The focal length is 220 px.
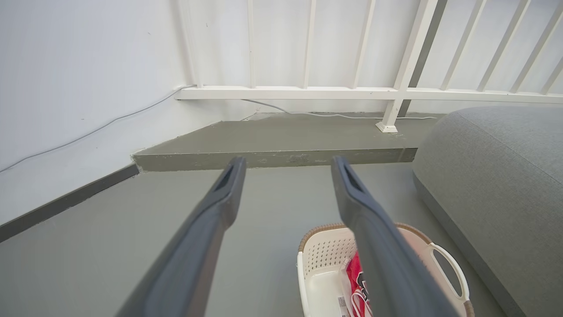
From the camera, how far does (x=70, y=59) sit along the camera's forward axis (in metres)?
0.509

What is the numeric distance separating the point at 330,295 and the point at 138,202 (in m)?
0.609

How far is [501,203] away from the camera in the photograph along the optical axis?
15.99 inches

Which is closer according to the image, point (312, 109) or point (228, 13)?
point (228, 13)

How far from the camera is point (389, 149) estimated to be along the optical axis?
833 mm

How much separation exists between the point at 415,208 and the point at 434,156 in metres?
0.194

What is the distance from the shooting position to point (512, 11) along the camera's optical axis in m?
0.749

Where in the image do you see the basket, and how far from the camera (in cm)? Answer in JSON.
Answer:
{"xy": [321, 259], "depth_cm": 49.6}

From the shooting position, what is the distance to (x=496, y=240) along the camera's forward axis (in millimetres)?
411

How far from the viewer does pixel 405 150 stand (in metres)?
0.844

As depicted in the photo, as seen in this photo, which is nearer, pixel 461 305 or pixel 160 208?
pixel 461 305

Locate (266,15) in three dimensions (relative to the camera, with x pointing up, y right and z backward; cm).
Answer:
(53.9, -5.0, -84.5)

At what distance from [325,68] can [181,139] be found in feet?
2.282

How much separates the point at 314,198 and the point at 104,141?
2.225 ft

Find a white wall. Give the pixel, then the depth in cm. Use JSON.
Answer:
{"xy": [66, 88], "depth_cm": 52.6}

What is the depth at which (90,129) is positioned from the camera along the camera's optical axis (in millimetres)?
606

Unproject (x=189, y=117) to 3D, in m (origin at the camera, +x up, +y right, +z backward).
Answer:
(0.133, -0.351, -0.838)

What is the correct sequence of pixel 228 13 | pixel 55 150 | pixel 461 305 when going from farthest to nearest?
pixel 228 13 → pixel 55 150 → pixel 461 305

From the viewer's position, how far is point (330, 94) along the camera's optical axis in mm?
816
